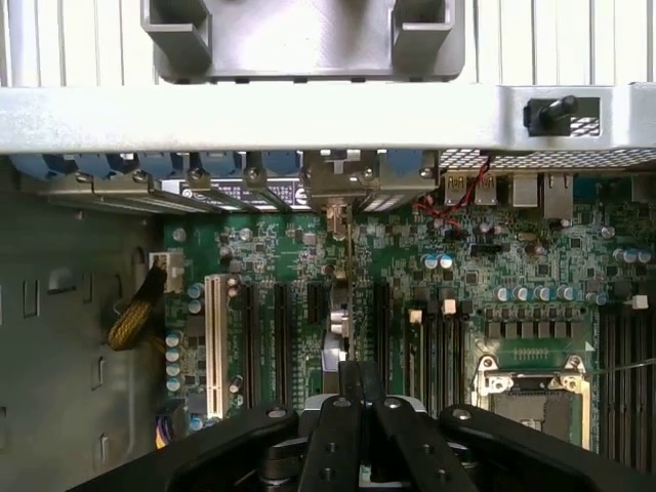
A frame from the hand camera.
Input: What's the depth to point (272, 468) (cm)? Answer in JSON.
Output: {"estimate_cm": 10}
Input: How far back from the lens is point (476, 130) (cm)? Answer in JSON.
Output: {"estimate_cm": 10}
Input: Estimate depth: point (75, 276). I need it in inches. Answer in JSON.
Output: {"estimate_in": 7}
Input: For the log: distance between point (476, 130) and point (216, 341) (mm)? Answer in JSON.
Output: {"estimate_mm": 196}
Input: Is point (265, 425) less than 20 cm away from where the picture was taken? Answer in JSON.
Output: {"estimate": true}
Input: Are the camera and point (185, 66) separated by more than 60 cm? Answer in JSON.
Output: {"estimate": false}
